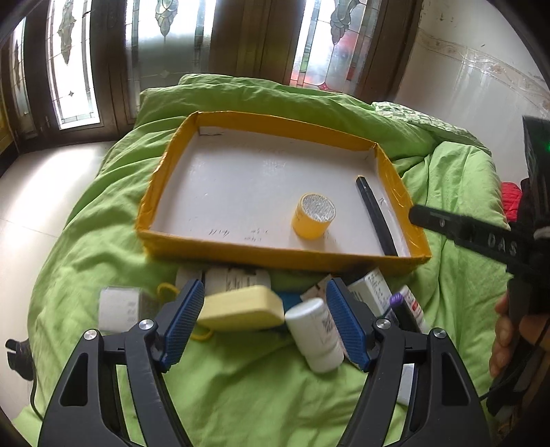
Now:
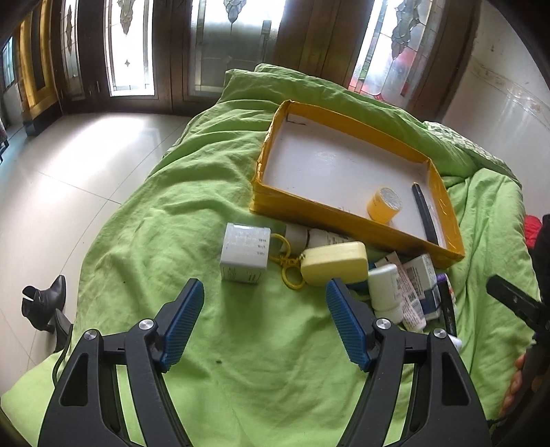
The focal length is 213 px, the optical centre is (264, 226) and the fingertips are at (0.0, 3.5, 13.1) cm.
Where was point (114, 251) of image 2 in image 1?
[41, 315]
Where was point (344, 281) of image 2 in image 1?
[256, 328]
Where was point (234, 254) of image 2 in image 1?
[108, 322]
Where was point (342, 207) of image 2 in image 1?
[256, 230]
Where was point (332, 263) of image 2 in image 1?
[224, 316]
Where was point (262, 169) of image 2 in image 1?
[149, 208]
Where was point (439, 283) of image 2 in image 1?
[394, 306]
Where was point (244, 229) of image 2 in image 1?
[115, 292]
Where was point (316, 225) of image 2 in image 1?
[218, 262]
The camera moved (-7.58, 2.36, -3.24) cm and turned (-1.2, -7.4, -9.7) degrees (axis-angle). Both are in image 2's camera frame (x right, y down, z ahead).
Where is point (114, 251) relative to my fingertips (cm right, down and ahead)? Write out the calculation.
Same point in image 1: (41, 315)
Lens distortion: too large to triangulate
Depth: about 16.3 cm
Right of the camera: about -14.1 cm
Down from the camera: about 2.4 cm
From the fingertips = (right, down, depth) - fingertips = (-14.1, 2.4, 16.3) - (0.0, 3.5, 13.1) = (-14.1, -1.1, 3.2) cm
Between the fingers? no
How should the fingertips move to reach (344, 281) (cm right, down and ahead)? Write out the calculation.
Same point in image 1: (256, 328)
Lens distortion: too large to triangulate
Depth: about 18.6 cm
Right of the camera: about 7.6 cm
Down from the camera: about 5.2 cm
From the fingertips = (right, down, depth) - fingertips = (7.6, 5.2, 18.6) - (0.0, 3.5, 13.1) = (7.6, 1.7, 5.5) cm
Between the fingers? no
